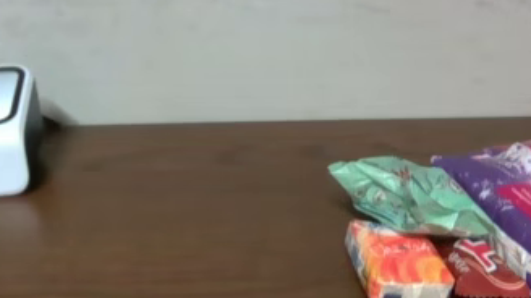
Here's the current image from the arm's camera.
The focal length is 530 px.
<question>How long is the green packet @ (405, 193) in reality?
A) 6.9 cm B) 11.0 cm</question>
<answer>B</answer>
<question>What's the minimum gripper opening that fits around the green packet @ (405, 193)?
A) 5.0 cm B) 2.4 cm</question>
<answer>A</answer>
